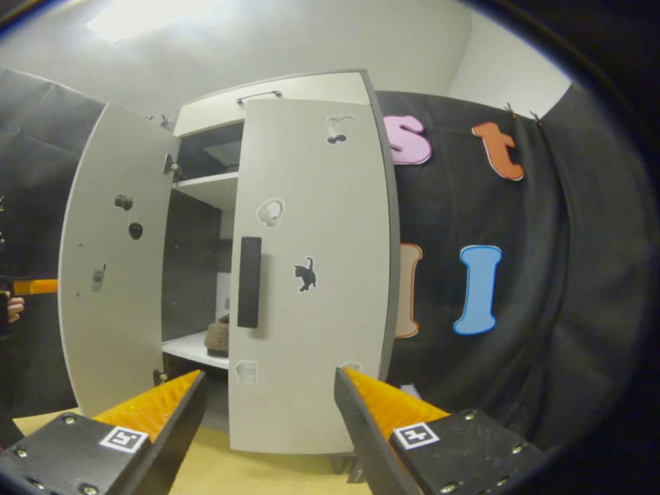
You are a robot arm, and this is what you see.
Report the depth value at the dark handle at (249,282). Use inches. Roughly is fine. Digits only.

15

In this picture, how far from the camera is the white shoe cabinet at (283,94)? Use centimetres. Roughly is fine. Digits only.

51

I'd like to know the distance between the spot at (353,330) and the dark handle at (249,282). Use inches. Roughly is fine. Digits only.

7

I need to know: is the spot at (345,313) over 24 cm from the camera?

Yes

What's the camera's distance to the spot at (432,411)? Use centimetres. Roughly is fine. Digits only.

9

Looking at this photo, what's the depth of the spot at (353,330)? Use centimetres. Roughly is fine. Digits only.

39

